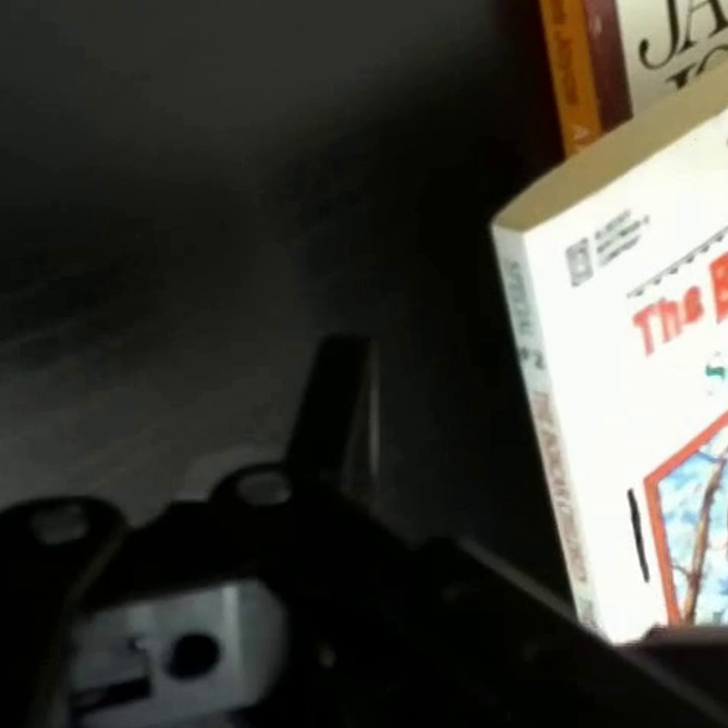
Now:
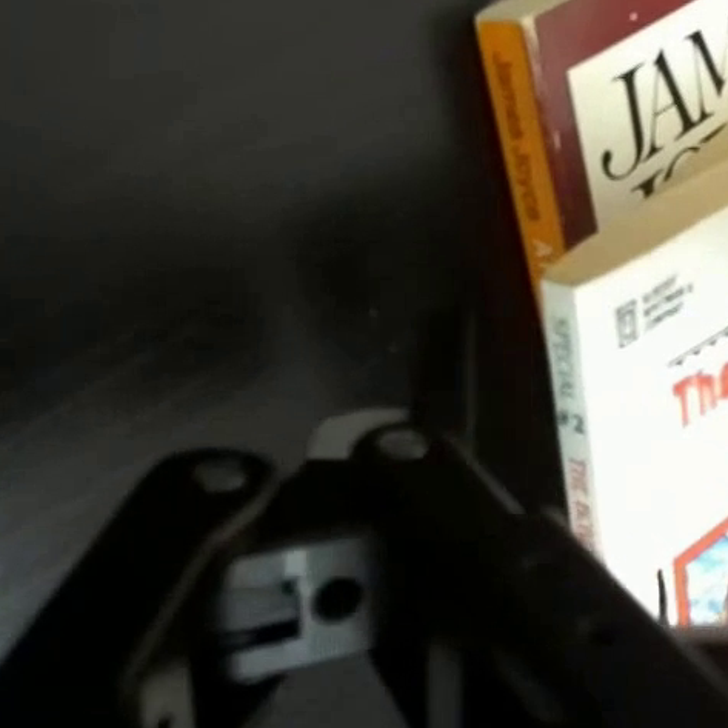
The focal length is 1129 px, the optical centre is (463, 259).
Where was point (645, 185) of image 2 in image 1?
[679, 76]
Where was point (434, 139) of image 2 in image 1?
[482, 19]
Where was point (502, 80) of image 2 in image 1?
out of view
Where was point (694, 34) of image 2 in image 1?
out of view
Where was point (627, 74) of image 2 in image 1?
out of view
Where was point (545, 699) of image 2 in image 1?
on the gripper
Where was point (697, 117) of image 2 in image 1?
out of view
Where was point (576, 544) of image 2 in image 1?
on the gripper
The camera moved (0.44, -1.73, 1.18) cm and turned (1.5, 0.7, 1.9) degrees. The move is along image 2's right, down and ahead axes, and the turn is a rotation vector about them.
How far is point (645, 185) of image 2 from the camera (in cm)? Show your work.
In image 1: (679, 76)
Lens distortion: small
Corrected for the turn = (679, 76) rotated by (-1.5, -0.7, -1.9) degrees = (658, 100)
Parallax in y = 100 - 185 = -85 px
Pixels from centre = 100 - 259 = -159 px
Depth = (focal length * move down - pixels from centre * move ahead) / parallax = (1129 * (-1.73) - (-159) * 1.18) / (-85) = (-1953.17 - (-187.62)) / (-85) = -1765.55 / (-85) = 20.8 cm
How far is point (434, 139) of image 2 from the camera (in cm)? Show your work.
In image 1: (482, 19)
Lens distortion: small
Corrected for the turn = (482, 19) rotated by (-1.5, -0.7, -1.9) degrees = (461, 49)
Parallax in y = 49 - 139 = -90 px
Pixels from centre = 49 - 259 = -210 px
Depth = (focal length * move down - pixels from centre * move ahead) / parallax = (1129 * (-1.73) - (-210) * 1.18) / (-90) = (-1953.17 - (-247.8)) / (-90) = -1705.37 / (-90) = 18.9 cm
